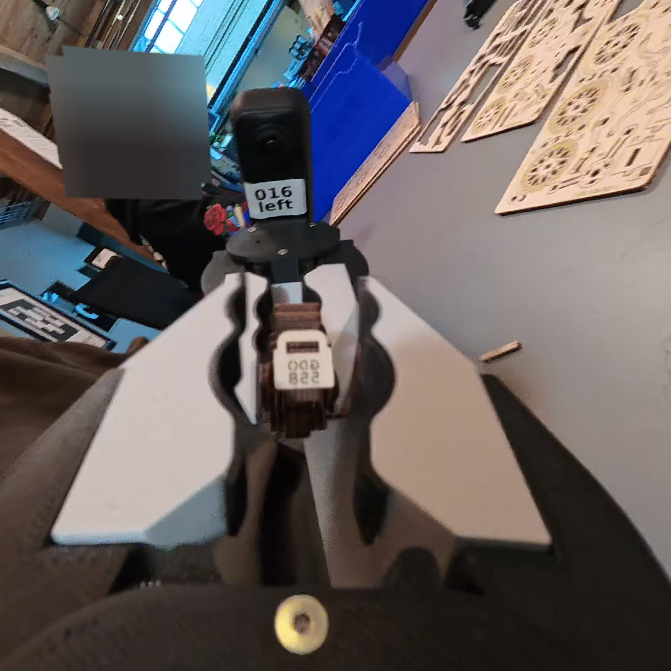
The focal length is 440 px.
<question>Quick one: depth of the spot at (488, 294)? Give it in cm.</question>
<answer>24.1 cm</answer>
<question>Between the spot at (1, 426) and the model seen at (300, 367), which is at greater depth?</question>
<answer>the spot at (1, 426)</answer>
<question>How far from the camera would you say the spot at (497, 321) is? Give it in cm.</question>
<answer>22.5 cm</answer>
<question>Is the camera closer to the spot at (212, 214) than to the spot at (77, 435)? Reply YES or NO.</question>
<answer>NO</answer>
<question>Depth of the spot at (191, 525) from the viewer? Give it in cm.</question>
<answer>6.7 cm</answer>
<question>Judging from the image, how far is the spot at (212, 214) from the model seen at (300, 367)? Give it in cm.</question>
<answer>111.2 cm</answer>
